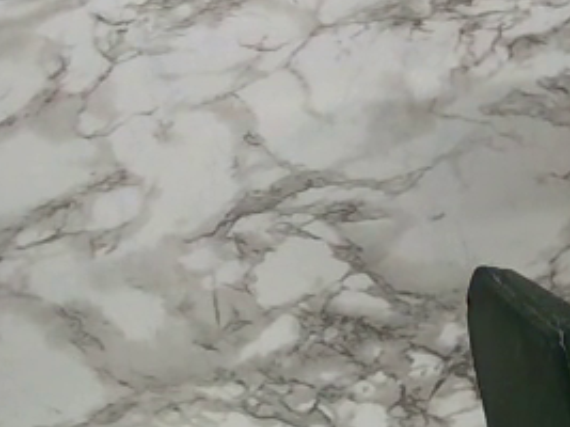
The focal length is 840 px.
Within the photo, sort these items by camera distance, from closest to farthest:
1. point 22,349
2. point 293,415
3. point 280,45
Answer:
point 293,415
point 22,349
point 280,45

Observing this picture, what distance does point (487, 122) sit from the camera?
1.744ft

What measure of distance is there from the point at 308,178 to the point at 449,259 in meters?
0.101

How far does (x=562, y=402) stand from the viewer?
0.107 metres

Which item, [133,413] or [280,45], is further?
[280,45]

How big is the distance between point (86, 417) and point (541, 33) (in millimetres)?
376

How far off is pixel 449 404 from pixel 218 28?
0.970 ft

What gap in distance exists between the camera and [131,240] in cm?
53.2

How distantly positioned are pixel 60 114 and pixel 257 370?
0.228 metres

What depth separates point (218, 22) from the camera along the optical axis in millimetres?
586

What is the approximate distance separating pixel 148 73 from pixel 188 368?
20.8 centimetres

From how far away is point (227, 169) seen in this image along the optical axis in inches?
21.33

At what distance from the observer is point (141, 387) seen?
496mm

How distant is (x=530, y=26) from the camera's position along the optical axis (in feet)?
1.816

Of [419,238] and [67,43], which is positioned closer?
[419,238]

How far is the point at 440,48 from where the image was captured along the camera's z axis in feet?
1.824

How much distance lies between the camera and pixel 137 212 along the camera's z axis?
539 mm

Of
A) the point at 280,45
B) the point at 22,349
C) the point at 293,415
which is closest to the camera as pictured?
the point at 293,415

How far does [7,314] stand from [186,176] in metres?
0.143

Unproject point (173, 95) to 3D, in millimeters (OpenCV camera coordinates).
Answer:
(-76, -81, 568)

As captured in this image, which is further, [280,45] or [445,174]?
[280,45]

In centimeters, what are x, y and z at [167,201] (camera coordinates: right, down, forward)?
(-7.6, -0.8, 53.9)

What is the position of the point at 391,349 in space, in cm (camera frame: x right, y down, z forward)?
(6.1, 7.8, 48.7)
